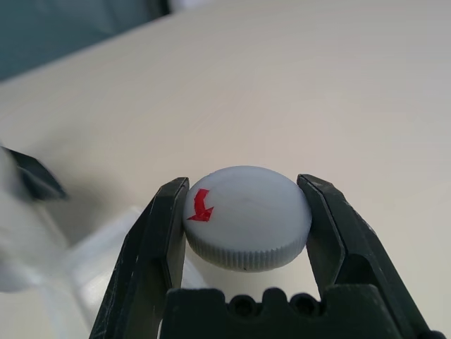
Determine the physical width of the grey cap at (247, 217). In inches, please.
1.9 inches.

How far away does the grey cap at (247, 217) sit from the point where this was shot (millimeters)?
104 millimeters.

